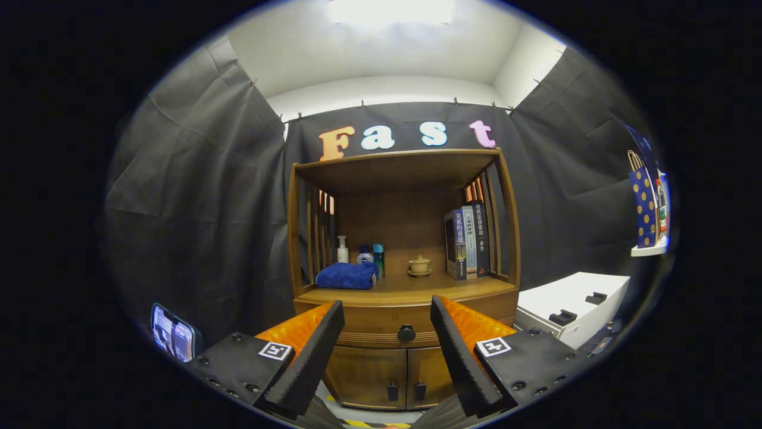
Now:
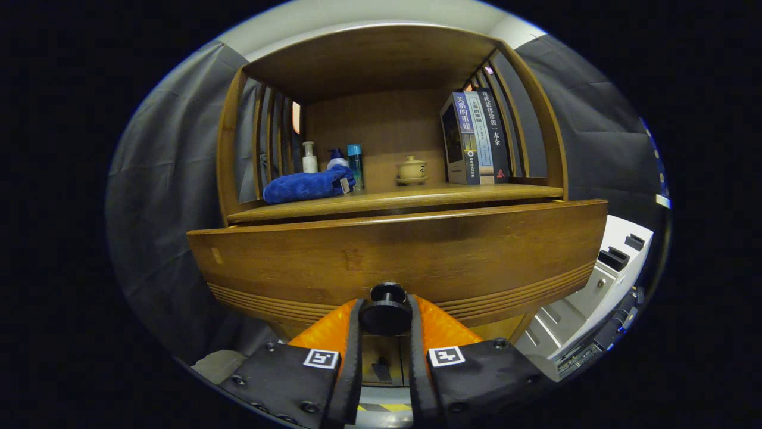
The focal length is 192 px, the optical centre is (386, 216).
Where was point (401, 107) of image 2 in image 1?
[414, 207]
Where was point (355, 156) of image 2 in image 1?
[379, 253]
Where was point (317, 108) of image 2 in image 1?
[346, 200]
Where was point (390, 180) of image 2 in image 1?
[404, 270]
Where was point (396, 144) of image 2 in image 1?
[409, 240]
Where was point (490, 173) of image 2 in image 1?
[474, 271]
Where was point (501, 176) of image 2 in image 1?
[482, 272]
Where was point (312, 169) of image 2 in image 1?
[345, 258]
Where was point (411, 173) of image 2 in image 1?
[419, 269]
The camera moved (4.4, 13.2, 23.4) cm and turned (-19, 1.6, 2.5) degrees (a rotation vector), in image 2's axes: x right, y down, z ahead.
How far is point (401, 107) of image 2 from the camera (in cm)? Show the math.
In image 1: (414, 207)
Lens distortion: too large to triangulate
Depth by eye ≈ 63.2 cm
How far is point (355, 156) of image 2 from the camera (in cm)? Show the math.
In image 1: (379, 253)
Lens distortion: too large to triangulate
Depth by eye ≈ 62.2 cm
